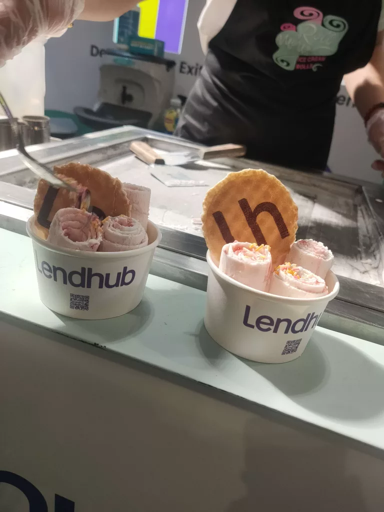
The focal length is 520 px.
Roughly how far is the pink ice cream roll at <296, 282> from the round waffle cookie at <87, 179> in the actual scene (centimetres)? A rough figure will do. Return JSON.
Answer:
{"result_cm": 21}
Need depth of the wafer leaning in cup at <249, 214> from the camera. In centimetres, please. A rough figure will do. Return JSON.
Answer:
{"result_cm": 46}
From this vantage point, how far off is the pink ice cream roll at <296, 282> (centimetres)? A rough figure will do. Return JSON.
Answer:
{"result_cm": 42}
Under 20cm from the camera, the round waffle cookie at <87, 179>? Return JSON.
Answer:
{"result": false}
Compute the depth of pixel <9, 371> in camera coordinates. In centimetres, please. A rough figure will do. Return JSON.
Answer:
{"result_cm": 48}
